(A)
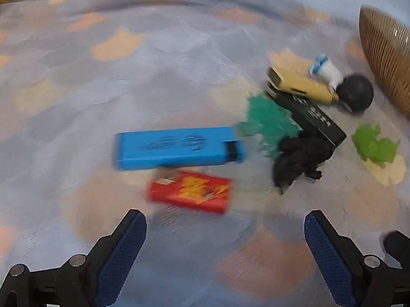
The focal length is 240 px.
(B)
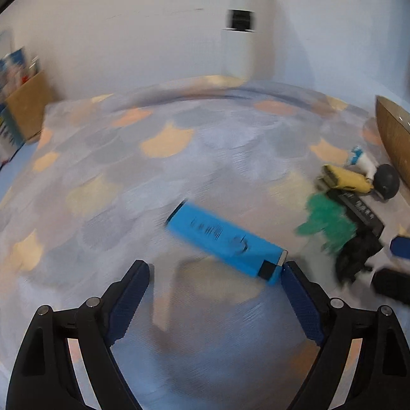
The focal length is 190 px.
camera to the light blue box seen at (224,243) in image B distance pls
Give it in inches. 4.7 inches
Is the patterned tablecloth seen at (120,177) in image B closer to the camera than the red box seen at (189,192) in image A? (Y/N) N
